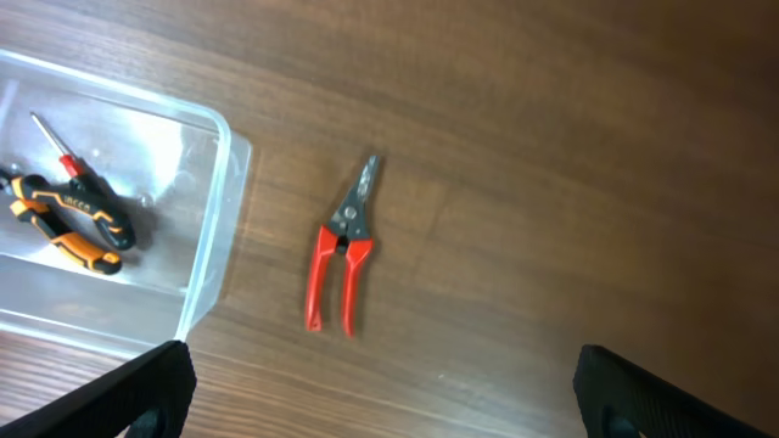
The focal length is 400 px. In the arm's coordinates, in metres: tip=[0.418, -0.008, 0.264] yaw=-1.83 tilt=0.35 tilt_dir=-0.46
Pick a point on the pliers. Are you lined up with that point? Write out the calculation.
Pliers: at (345, 237)
Spot straight below the gripper: (366, 230)
Error right in the picture ≈ -0.019 m
Error up in the picture ≈ -0.007 m
Picture right, in the arm's axes = (cos(yaw), sin(yaw)) = (cos(-1.83), sin(-1.83)) = (-0.256, -0.967)
Picture up, in the arm's axes = (-sin(yaw), cos(yaw)) = (0.967, -0.256)
Move = error right × picture right + error up × picture up = -0.019 × (-0.256, -0.967) + (-0.007) × (0.967, -0.256) = (-0.002, 0.020) m
New position = tip + move = (0.418, -0.008) + (-0.002, 0.020) = (0.416, 0.012) m
Length of the move = √((-0.002)² + 0.020²) = 0.02010 m
Lined up (within 0.02 m)? 0.02010 ≥ 0.02, so no
